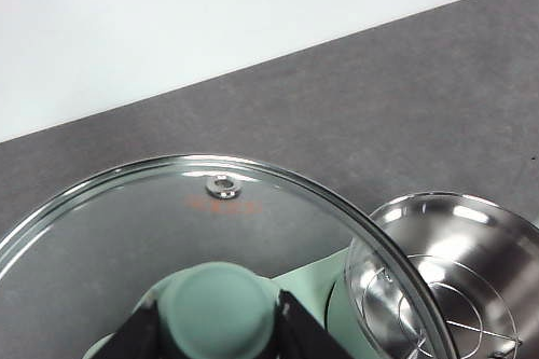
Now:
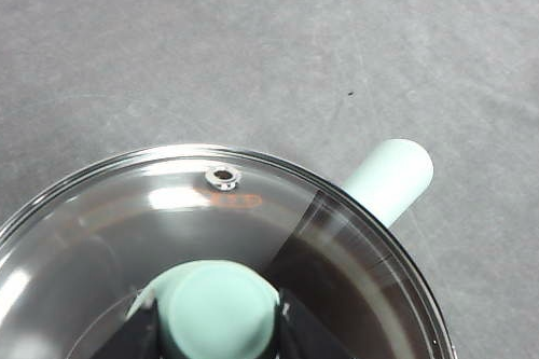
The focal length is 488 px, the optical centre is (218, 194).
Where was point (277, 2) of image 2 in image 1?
[477, 82]
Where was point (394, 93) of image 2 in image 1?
out of view
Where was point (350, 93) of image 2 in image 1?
[533, 158]
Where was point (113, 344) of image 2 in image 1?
on the gripper
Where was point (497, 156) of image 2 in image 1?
out of view
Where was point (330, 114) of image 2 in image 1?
[516, 171]
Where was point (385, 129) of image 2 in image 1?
out of view
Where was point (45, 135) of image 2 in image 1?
[311, 160]
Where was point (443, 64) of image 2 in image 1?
out of view
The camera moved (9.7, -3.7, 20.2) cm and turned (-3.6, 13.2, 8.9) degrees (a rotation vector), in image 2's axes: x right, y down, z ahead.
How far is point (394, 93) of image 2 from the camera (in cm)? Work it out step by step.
Match in image 1: out of view, so can't triangulate
Estimated depth ≈ 44.2 cm
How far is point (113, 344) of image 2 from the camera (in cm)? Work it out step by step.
Match in image 1: it moves with the camera, so can't triangulate
Estimated depth ≈ 9.6 cm
